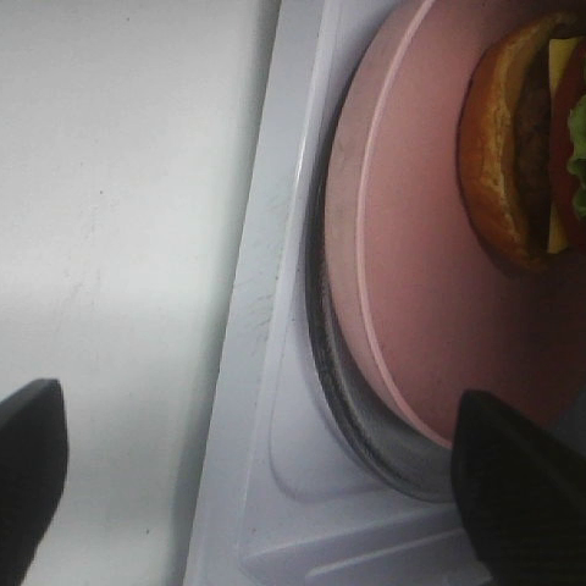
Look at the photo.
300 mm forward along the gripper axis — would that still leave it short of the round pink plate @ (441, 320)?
No
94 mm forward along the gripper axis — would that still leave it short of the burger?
Yes
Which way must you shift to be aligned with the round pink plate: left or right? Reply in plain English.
Relative to the gripper, the round pink plate is on the right.
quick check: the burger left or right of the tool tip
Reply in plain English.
Aligning the TCP with the burger requires a shift to the right.
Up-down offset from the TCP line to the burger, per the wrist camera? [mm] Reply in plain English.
Relative to where the jaws point in the wrist view, the burger is 33 mm up.
